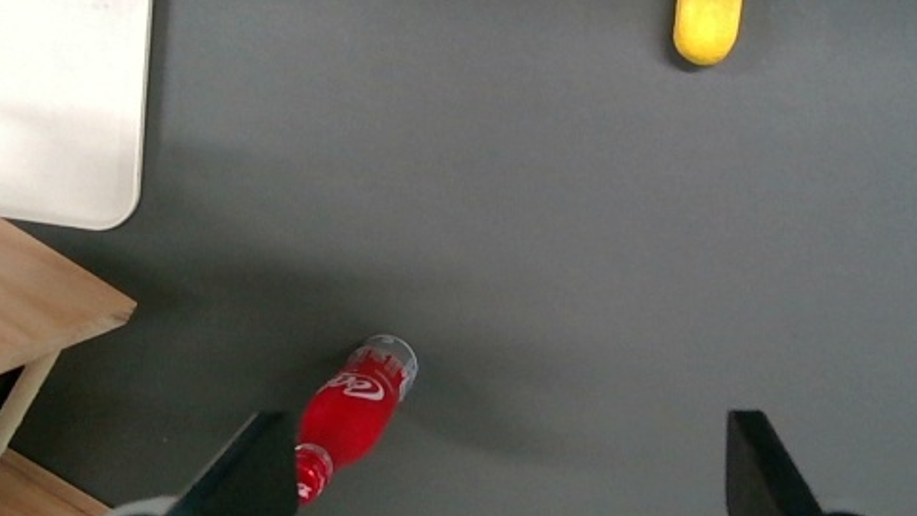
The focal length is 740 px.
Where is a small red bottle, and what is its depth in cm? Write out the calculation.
Location: (352, 410)
Edge pixels: (319, 391), (375, 445)
Span in the image = sqrt((375 - 319)^2 + (445 - 391)^2) = 78 px
Physical span: about 5.2 cm
Depth = focal length * physical span / span in the image = 740 * 5.2 / 78 = 49.3 cm
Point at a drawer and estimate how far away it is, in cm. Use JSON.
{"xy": [0, 297], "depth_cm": 36.2}
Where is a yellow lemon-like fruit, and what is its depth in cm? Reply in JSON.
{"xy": [706, 6], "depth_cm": 51.6}
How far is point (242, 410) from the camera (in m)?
0.610
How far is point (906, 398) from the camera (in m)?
0.590
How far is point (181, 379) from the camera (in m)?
0.609
